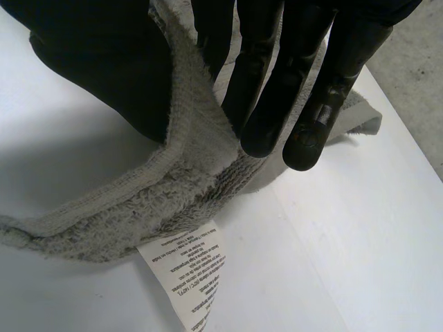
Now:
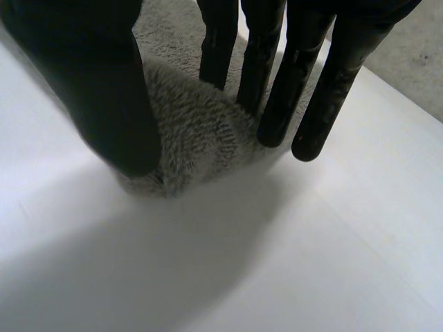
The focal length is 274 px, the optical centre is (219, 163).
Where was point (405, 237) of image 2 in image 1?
[335, 238]
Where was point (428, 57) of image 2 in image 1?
[425, 73]
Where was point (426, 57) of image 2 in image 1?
[422, 72]
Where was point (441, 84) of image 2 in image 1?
[426, 103]
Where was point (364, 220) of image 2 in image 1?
[305, 217]
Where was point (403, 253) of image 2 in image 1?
[328, 251]
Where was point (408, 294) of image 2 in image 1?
[317, 284]
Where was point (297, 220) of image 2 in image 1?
[245, 205]
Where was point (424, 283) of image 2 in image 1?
[335, 277]
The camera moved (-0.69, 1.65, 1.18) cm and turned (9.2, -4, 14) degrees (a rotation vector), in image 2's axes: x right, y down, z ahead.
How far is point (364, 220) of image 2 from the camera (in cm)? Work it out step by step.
Same point in image 1: (305, 217)
Lens distortion: small
Without the rotation = (305, 217) rotated by (-9.2, 4, -14) degrees = (347, 239)
Disparity in y = 239 - 220 = 19 px
Pixels from centre = 239 - 163 = 76 px
Depth = (focal length * move down - pixels from centre * move ahead) / disparity = (274 * 1.65 - 76 * 1.18) / 19 = (452.1 - 89.68) / 19 = 362.42 / 19 = 19.1 cm
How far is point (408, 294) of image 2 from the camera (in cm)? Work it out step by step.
Same point in image 1: (317, 284)
Lens distortion: small
Without the rotation = (317, 284) rotated by (-9.2, 4, -14) degrees = (384, 312)
Disparity in x = 384 - 408 = -24 px
Pixels from centre = 384 - 219 = 165 px
Depth = (focal length * move right - pixels from centre * move ahead) / disparity = (274 * (-0.69) - 165 * 1.18) / (-24) = (-189.06 - 194.7) / (-24) = -383.76 / (-24) = 16.0 cm
